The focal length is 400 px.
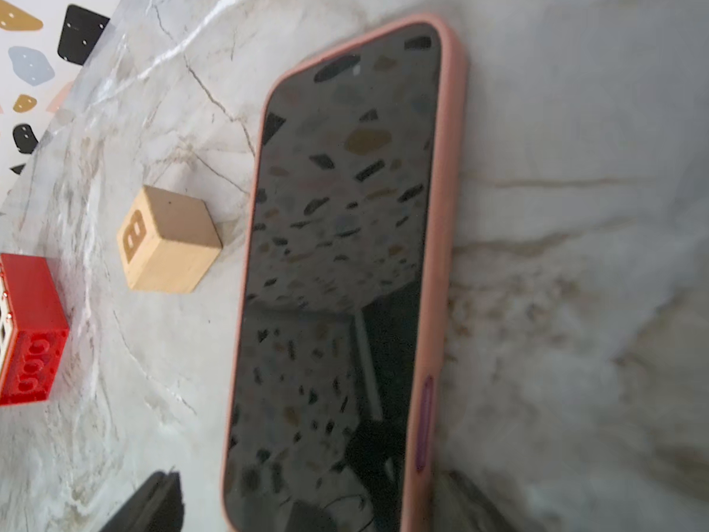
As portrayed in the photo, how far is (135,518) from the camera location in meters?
0.072

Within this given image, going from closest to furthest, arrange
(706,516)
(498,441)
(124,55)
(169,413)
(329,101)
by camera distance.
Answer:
(706,516), (498,441), (329,101), (169,413), (124,55)

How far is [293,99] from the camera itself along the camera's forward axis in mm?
133

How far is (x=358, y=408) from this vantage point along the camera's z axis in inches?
4.17

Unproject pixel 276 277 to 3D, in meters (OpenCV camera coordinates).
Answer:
(-0.027, 0.004, 0.131)

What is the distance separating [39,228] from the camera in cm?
32.9

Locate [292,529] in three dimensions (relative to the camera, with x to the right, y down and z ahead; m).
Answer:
(-0.018, 0.071, 0.114)

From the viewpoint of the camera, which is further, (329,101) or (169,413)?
(169,413)

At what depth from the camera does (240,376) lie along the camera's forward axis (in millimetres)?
134

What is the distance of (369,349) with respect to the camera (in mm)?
106

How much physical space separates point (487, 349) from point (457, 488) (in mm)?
30

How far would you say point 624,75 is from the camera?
0.295 ft

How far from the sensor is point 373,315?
10.6cm

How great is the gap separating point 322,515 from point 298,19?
159mm

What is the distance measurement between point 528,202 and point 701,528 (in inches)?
2.51

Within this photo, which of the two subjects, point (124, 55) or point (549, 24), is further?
point (124, 55)

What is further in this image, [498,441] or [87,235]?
[87,235]

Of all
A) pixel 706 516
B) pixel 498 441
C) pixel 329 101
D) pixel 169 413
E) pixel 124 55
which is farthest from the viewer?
pixel 124 55

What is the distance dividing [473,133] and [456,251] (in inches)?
1.15

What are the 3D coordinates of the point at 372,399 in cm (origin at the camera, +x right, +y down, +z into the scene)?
(0.4, 3.2, 10.4)

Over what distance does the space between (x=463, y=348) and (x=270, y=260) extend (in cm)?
6.7

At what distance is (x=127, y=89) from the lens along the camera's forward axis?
0.240m

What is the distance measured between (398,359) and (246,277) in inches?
2.55
